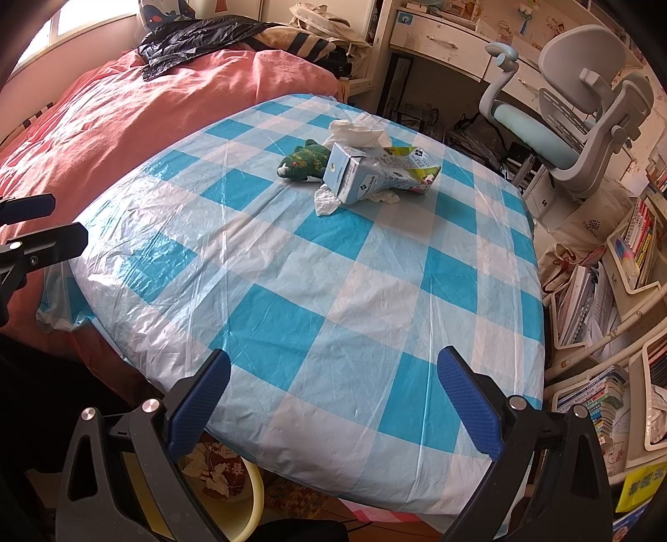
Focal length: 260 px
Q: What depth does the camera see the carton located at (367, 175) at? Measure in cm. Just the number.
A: 20.2
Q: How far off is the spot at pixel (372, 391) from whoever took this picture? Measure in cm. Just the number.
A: 14.1
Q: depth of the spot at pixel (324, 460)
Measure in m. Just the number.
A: 0.112
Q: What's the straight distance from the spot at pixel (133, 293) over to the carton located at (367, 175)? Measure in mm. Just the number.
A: 207
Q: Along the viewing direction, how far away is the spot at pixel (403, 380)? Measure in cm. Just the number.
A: 14.8
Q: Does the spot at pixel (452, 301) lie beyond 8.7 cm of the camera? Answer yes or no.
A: Yes.
